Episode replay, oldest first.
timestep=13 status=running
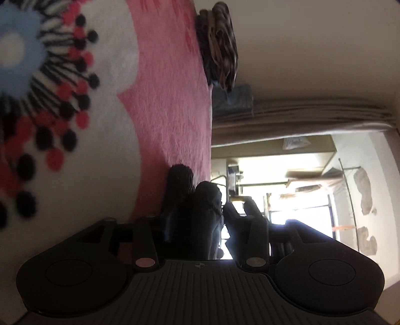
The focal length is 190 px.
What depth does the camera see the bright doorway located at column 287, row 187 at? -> 86.2 in
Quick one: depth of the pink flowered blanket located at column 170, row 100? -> 9.1 in
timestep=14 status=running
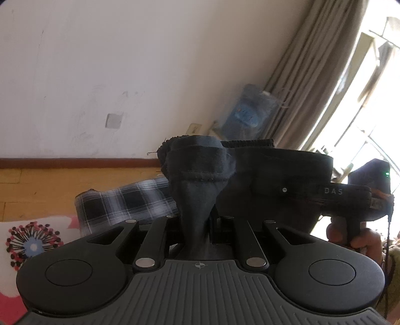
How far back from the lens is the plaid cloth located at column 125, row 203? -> 11.0 in
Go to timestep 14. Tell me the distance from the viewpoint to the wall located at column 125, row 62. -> 28.7 in
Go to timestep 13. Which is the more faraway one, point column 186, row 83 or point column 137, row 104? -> point column 186, row 83
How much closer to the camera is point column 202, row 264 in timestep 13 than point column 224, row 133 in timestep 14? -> 43.3 in
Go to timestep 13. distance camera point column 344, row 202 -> 86.9 in
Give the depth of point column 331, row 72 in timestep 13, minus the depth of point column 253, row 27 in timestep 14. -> 14.0 in
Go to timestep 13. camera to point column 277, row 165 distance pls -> 74.6 in
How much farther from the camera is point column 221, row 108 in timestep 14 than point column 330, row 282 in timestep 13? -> 45.1 in
